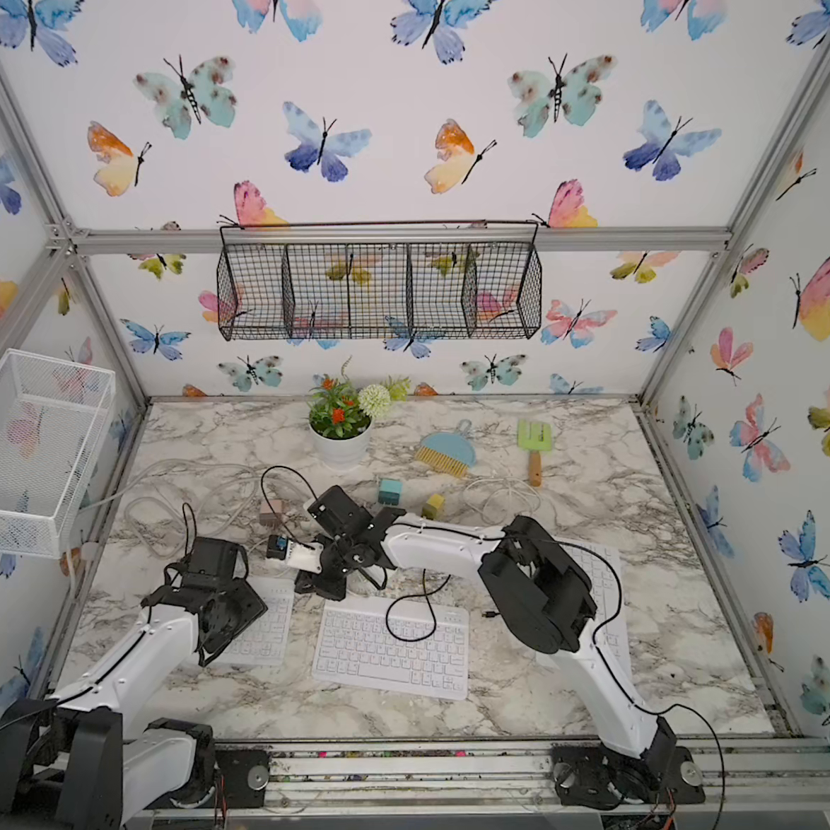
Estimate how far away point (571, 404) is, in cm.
122.9
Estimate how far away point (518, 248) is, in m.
0.944
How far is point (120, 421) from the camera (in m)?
1.211
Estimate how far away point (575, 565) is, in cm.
60.1
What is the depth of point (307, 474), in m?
1.100
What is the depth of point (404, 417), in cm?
120.5
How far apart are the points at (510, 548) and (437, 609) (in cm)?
34.3
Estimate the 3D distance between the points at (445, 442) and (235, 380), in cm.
50.7
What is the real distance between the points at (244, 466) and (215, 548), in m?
0.418
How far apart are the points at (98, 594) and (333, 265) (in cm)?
72.2
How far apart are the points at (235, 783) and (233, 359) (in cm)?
81.7
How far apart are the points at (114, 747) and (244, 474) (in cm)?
70.1
